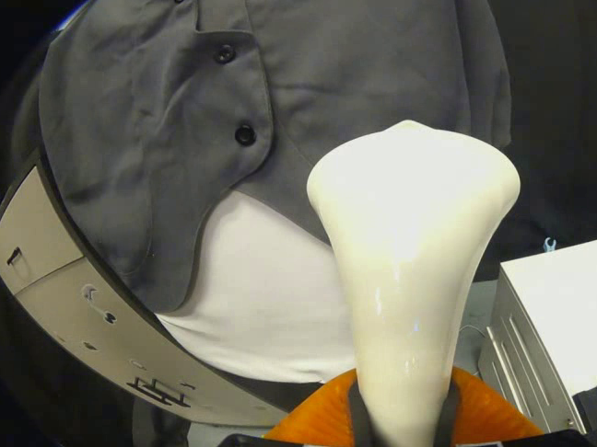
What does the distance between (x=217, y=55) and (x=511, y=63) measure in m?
0.964

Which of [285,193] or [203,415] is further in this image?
[203,415]

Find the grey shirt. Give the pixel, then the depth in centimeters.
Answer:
(323, 43), 18.1 centimeters

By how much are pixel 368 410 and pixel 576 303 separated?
49.8cm

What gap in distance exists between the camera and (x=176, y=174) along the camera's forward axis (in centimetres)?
22.7

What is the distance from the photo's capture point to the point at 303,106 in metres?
0.199

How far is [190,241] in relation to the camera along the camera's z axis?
0.253 meters

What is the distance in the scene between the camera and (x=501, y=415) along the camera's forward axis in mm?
63

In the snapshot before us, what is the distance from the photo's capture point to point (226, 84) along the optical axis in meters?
0.188

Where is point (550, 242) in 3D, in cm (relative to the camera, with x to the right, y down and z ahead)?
(111.8, 8.7, 98.1)

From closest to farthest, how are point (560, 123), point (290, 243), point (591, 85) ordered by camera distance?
point (290, 243) → point (591, 85) → point (560, 123)

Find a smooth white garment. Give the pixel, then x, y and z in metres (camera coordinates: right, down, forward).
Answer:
(258, 290), at (-0.040, 0.069, 0.271)

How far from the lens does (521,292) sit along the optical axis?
388 mm

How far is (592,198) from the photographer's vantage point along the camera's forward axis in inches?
27.65

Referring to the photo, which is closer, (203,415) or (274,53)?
(274,53)

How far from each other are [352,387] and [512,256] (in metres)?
1.385

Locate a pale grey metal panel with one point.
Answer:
(75,309)

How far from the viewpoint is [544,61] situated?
1.920 feet

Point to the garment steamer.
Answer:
(411, 208)

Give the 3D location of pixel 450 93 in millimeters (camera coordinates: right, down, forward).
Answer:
(107, -121, 189)
